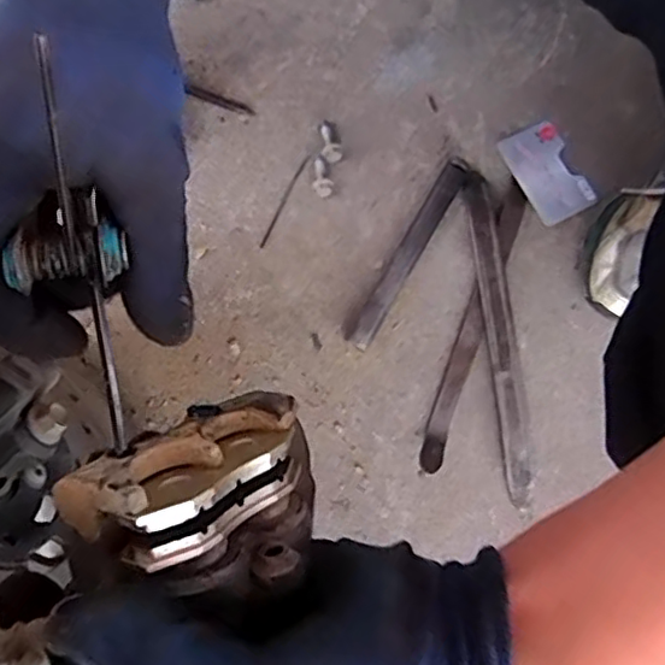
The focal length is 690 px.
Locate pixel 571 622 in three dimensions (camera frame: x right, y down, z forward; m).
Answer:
(0.072, 0.087, 0.208)

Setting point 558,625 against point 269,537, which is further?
point 269,537

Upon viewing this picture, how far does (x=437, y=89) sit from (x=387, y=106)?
4.8 centimetres

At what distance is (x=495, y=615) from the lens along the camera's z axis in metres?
0.210

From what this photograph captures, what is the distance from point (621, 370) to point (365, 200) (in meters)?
0.315

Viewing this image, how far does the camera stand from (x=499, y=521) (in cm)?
55.8

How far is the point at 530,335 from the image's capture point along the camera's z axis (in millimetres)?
588

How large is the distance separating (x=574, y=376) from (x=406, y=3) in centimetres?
36.8

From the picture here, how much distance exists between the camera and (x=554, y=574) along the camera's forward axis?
8.56 inches

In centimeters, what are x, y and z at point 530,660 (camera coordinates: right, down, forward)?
(5.8, 9.7, 20.4)

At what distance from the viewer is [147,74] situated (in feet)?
0.721

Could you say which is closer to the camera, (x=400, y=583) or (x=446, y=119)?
(x=400, y=583)

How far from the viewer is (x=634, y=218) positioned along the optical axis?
55.2 cm

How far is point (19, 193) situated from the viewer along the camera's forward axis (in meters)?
0.204

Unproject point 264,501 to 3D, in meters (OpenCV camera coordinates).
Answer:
(-0.024, 0.058, 0.239)

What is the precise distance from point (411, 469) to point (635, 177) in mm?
317

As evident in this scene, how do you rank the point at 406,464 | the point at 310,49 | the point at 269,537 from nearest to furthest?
the point at 269,537 → the point at 406,464 → the point at 310,49

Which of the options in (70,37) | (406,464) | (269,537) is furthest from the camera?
(406,464)

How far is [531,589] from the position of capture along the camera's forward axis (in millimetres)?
216

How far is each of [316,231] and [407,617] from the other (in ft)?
1.420

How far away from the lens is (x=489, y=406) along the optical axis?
0.573 meters

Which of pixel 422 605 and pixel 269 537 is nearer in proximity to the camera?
pixel 422 605

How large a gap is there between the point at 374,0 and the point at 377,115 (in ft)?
0.364
